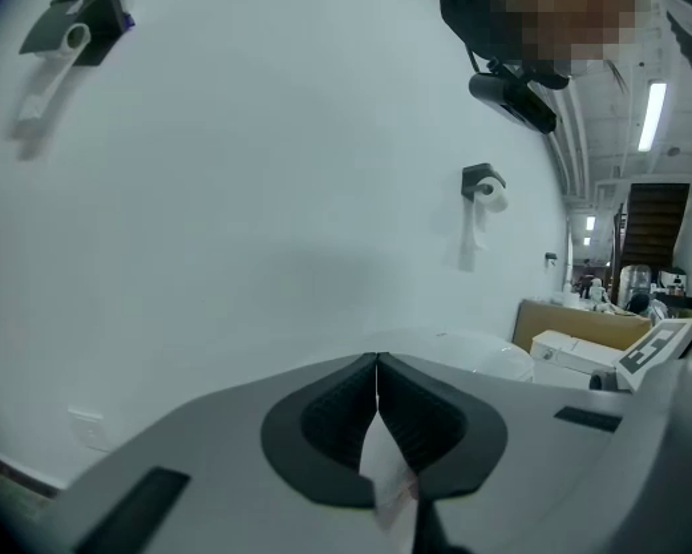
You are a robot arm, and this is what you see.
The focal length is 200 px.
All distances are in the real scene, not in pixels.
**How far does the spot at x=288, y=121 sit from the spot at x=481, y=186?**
22.5 in

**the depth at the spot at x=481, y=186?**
19.8 in

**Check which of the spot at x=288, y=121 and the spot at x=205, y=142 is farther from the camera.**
The spot at x=288, y=121

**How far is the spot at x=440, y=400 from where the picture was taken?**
2.5 in

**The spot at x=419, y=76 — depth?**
16.3 in

